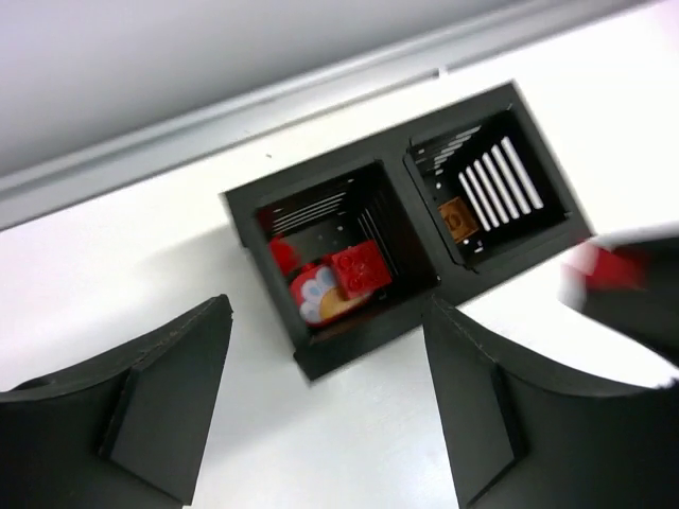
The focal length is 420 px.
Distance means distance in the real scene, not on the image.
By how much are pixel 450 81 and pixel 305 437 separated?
0.35 meters

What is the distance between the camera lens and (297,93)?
389mm

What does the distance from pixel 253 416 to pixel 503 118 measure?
275 mm

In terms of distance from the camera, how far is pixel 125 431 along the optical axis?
80 mm

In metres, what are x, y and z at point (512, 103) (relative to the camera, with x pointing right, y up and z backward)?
(0.103, 0.092, -0.251)

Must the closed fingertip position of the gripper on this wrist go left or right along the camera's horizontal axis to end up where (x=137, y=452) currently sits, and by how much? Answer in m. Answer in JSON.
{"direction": "left", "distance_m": 0.035}

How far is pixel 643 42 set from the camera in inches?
17.61

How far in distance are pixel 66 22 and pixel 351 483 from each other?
37.2 centimetres

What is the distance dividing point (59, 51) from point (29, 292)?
0.17m

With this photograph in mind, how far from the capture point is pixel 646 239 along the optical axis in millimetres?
142

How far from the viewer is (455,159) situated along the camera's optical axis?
32.4 cm

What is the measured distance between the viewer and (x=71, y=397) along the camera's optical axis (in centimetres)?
6.5

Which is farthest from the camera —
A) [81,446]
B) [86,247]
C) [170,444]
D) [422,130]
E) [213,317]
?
[86,247]

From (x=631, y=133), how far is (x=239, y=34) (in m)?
0.40

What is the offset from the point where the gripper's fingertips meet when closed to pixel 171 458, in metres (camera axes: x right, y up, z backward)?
(-0.035, -0.031, 0.049)

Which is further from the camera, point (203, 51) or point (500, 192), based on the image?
point (203, 51)

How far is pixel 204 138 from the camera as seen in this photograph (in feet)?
1.19

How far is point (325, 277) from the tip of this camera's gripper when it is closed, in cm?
13.8

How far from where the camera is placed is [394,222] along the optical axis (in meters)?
0.25

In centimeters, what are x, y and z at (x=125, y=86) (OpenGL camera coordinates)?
(-16.8, 13.0, -31.8)

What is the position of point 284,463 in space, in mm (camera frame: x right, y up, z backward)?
(-45, -159, -314)

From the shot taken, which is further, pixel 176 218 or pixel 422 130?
pixel 176 218

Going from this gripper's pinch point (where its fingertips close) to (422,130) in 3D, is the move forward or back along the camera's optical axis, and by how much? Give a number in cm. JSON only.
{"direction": "forward", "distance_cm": 8.8}

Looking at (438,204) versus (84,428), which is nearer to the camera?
(84,428)

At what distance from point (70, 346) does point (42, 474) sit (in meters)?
0.29

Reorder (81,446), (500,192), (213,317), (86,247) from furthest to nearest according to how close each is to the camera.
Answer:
(86,247) > (500,192) > (213,317) > (81,446)

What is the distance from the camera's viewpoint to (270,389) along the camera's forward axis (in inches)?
12.67
